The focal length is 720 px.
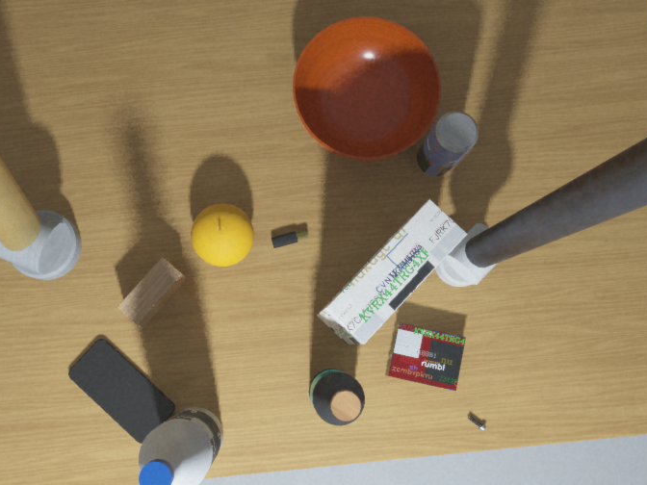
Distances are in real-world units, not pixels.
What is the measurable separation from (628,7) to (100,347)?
89.0cm

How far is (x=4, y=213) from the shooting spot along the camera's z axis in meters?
0.749

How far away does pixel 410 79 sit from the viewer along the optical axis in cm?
100.9

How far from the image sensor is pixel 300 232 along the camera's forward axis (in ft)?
3.230

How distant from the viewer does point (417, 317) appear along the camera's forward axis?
98.7 centimetres

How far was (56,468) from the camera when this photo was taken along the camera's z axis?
0.933 metres

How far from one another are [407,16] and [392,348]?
0.475 meters

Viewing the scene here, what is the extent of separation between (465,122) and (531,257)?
234 millimetres

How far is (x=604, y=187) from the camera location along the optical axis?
1.656 feet

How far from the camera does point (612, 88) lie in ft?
3.440

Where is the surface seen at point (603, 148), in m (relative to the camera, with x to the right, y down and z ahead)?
(0.393, -0.132, 1.035)

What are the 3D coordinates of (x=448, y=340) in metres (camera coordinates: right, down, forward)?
(0.163, 0.128, 0.955)

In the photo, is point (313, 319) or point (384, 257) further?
point (313, 319)

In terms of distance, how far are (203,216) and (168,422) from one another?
0.274 metres

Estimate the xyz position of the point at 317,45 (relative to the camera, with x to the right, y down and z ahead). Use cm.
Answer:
(-0.9, -26.6, 97.6)

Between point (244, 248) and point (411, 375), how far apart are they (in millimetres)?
274

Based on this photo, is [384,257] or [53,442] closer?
[384,257]

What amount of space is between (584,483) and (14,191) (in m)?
1.367

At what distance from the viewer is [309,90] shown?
0.998 m

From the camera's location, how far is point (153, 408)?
3.093ft
